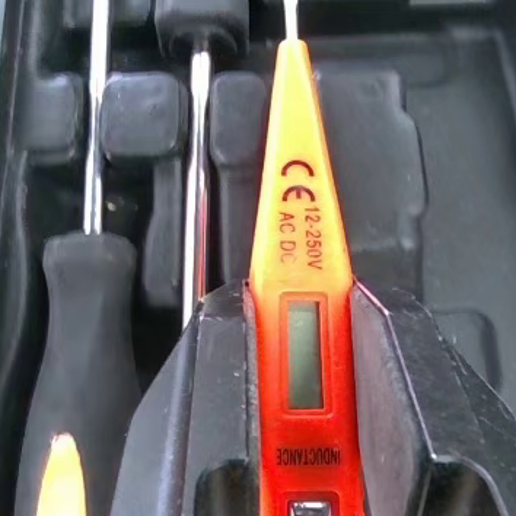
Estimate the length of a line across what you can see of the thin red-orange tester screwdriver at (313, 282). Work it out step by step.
True span ≈ 1.7 cm
Edges: (248, 286), (353, 281)
Span in pixels = √((353 − 248)² + (286 − 281)²) = 105 px
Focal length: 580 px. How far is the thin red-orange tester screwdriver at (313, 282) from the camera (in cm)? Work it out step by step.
Depth = focal length × true span ÷ span in pixels = 580 × 1.7 ÷ 105 = 9.4 cm
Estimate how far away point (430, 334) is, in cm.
7.7
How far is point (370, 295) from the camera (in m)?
0.089
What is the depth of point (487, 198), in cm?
13.5
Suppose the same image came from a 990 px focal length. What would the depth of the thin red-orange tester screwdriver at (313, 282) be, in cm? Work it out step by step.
Depth = focal length × true span ÷ span in pixels = 990 × 1.7 ÷ 105 = 16.0 cm
